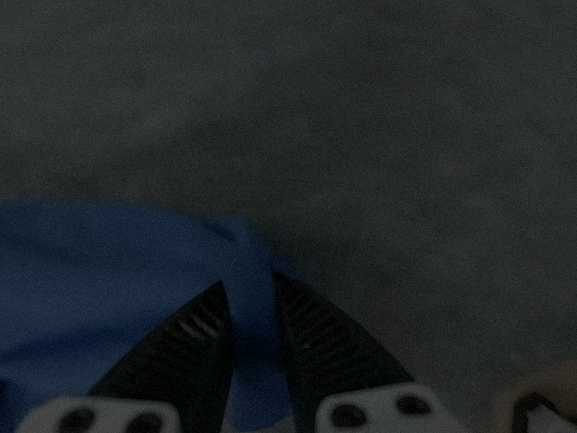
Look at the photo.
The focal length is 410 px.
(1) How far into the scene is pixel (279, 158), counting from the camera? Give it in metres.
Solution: That's 0.210 meters.
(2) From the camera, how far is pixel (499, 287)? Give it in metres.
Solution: About 0.214 meters from the camera.
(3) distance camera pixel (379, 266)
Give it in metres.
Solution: Looks like 0.213 meters.
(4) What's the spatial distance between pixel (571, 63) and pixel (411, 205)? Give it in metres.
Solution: I get 0.111 meters.
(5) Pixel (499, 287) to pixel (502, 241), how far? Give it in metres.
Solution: Around 0.024 meters, point to point.
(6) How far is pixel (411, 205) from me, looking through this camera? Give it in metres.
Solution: 0.212 meters or so.
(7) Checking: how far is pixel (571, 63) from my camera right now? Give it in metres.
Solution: Around 0.212 meters.
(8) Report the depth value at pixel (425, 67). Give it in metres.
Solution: Pixel (425, 67) sits about 0.210 meters away.
